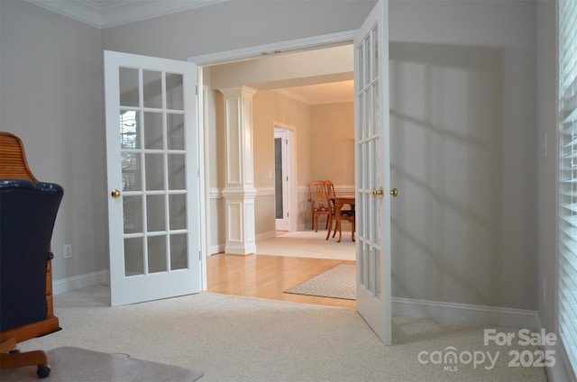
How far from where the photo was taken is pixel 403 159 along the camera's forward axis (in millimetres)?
3057

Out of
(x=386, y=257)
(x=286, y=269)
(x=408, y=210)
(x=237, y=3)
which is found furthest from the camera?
(x=286, y=269)

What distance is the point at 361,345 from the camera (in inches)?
99.1

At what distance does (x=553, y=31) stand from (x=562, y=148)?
69cm

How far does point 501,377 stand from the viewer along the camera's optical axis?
210 cm

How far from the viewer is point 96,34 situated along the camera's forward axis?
13.9 ft

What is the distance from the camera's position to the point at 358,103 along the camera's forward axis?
314 centimetres

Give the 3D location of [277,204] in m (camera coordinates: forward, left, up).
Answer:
(9.65, 0.25, -0.31)

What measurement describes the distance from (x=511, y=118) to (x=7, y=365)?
3.13 metres

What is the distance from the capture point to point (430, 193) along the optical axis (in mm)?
2988

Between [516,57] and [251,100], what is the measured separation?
4273mm

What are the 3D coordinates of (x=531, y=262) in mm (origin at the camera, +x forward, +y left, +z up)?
(2770, -1558, -460)

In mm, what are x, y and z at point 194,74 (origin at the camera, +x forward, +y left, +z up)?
(3809, 831, 1030)

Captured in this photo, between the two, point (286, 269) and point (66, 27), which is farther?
point (286, 269)

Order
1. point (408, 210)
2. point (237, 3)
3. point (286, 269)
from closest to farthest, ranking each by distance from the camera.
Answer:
point (408, 210), point (237, 3), point (286, 269)

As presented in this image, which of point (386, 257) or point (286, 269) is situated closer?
point (386, 257)

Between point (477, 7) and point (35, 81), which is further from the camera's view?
point (35, 81)

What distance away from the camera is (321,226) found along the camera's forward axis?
9.28m

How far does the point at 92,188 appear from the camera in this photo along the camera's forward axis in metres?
4.18

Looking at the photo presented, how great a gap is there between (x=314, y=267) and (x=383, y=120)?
2759 mm

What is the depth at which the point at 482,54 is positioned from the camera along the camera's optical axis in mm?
2854

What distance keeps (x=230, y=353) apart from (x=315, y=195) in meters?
7.04

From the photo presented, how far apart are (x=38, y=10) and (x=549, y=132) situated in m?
3.99
